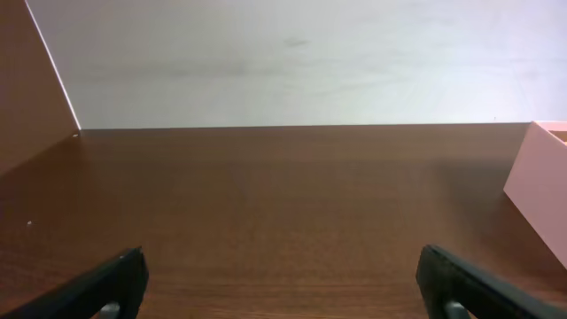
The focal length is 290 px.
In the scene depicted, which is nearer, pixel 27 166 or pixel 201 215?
pixel 201 215

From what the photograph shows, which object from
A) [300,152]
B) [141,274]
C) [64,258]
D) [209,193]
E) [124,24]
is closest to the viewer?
[141,274]

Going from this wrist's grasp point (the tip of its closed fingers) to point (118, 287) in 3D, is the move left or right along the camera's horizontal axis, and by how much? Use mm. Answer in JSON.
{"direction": "left", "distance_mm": 45}

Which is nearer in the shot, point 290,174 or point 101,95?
point 290,174

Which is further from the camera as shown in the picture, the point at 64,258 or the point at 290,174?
the point at 290,174

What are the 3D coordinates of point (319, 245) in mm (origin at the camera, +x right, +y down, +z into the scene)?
(40, 98, 328)

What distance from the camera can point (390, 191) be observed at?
15.95 inches

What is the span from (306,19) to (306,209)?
354 mm

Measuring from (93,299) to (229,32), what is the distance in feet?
1.83

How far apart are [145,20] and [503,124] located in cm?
74.1

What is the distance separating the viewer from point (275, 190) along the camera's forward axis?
425 millimetres

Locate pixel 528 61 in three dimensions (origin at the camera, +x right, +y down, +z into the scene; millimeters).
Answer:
(456, -184, 531)

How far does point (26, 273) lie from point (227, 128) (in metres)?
0.41

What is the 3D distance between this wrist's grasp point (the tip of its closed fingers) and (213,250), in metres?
0.26

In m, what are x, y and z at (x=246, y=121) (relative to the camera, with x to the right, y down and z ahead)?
(-0.083, -0.085, 0.639)

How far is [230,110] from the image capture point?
0.63 metres

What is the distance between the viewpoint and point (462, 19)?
50.6cm

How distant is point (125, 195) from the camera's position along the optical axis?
0.44 metres

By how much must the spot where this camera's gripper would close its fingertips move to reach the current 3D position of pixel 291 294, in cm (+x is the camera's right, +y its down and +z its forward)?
(0.7, 9.6, 18.1)

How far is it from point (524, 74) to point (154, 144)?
0.74 m

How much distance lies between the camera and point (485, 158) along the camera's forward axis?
18.43 inches

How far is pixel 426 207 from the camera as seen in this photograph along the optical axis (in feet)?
1.22

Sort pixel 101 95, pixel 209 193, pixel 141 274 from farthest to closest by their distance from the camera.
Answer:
1. pixel 101 95
2. pixel 209 193
3. pixel 141 274

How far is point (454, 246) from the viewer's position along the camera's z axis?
12.36 inches

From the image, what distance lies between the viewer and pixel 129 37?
0.57 m

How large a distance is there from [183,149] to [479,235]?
493 mm

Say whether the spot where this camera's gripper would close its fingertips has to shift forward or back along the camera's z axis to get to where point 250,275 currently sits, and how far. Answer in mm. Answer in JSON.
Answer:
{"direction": "forward", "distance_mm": 203}
